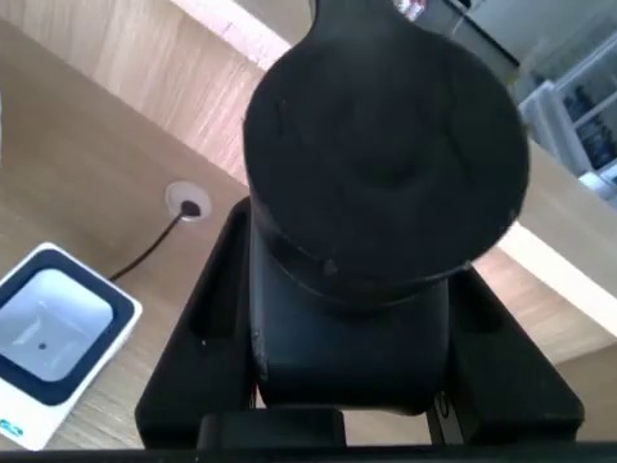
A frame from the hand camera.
From the lens, the surface at (70, 268) is about 341 mm away.
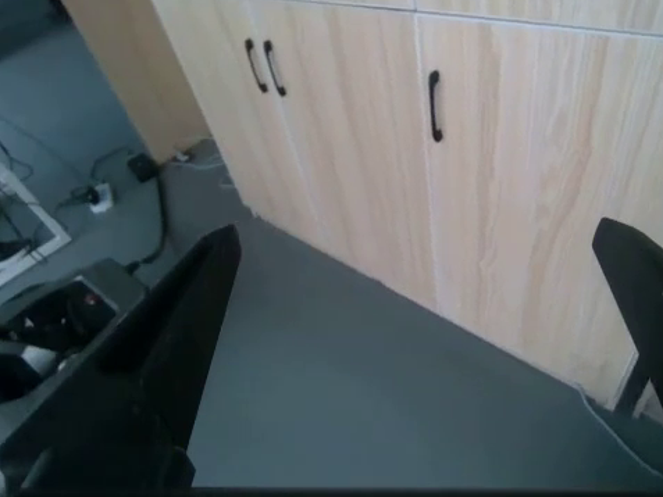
From the lens, the cabinet doors located at (526, 164) is about 673 mm away.
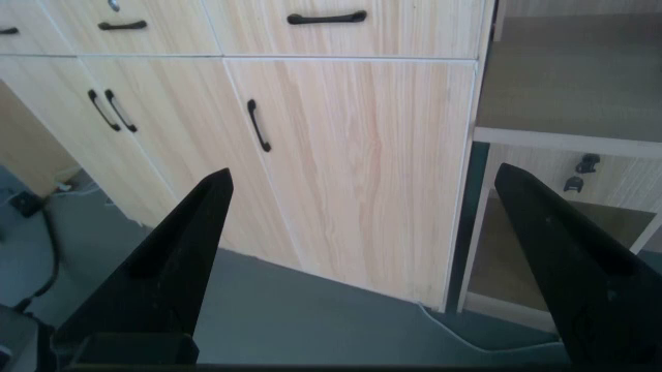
From the lens, the surface at (400, 119) is about 558 mm away.
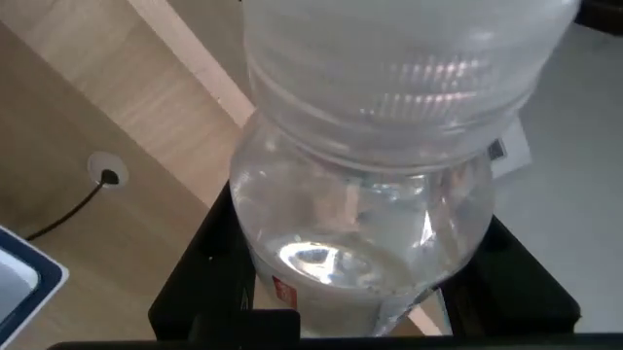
From the lens, the surface at (4, 280) is about 278 mm away.
